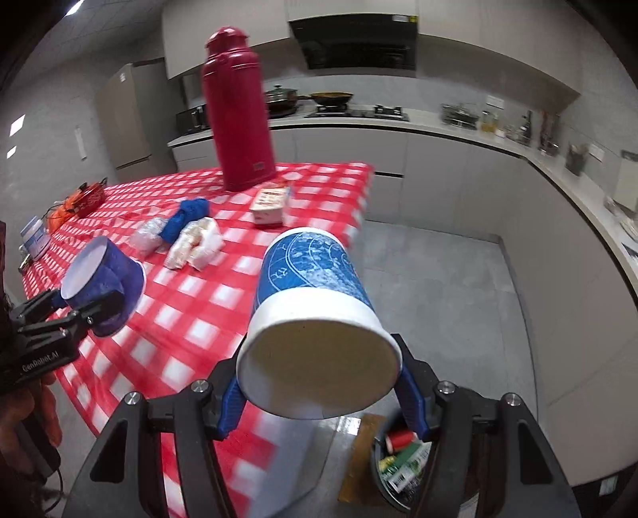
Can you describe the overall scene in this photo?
A gripper holds a paper cup in a kitchen with pale cabinets and a curved counter. Beside it is a table with a checkered cloth, holding a tall bottle, crumpled bags and other items. A second gripper at the left holds another cup, and a bin stands on the floor below.
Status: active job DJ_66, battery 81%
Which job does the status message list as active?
The active job is DJ_66.
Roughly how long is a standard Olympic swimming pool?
50 metres
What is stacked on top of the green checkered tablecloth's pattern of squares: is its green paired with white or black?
The cloth is red, paired with white.
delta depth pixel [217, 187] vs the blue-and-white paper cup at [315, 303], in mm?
About 438 mm
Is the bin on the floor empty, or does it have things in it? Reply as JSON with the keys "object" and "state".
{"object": "bin", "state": "has things in it"}
